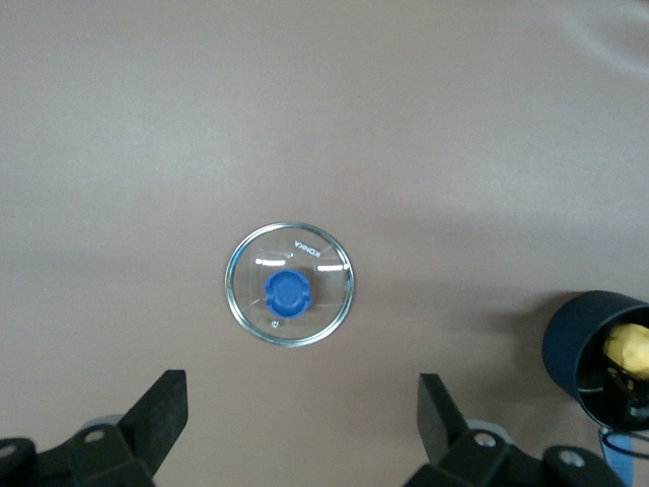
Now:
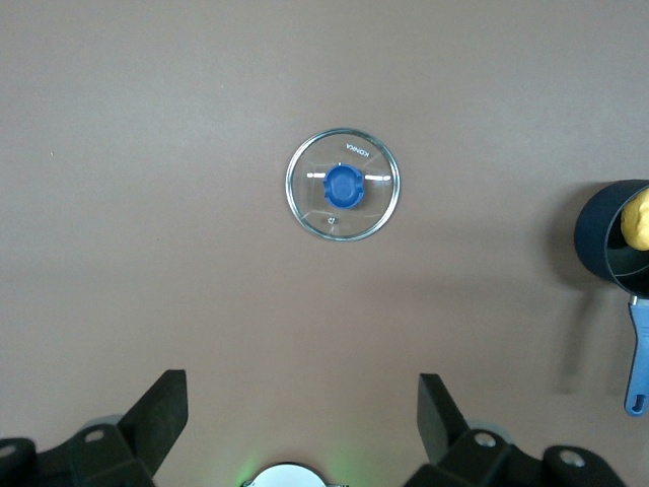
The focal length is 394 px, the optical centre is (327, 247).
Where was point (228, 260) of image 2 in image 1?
[157, 360]
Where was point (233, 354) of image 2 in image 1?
hidden
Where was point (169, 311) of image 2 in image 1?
[86, 415]
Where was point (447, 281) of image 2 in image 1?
[404, 391]
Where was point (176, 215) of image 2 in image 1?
[99, 308]
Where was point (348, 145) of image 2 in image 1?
[297, 243]
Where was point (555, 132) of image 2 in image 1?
[523, 236]
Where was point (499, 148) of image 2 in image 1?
[463, 251]
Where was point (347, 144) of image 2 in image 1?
[296, 241]
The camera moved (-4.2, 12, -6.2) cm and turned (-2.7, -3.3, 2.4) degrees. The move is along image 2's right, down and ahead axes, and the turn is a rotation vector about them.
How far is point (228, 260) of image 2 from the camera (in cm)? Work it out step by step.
Match in image 1: (157, 360)
Lens distortion: small
Without the rotation = (157, 360) rotated by (2.7, 3.3, -2.4) degrees = (189, 344)
Shift in y = 344 - 260 = 84 px
Pixels from centre = 344 - 247 = 97 px
Depth = (focal length * move down - pixels from centre * move ahead) / shift = (394 * 12 - 97 * (-6.2)) / 84 = (4728 - (-601.4)) / 84 = 5329.4 / 84 = 63.4 cm
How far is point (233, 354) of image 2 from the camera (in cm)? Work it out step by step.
Match in image 1: hidden, so can't triangulate
Depth by eye ≈ 66.3 cm
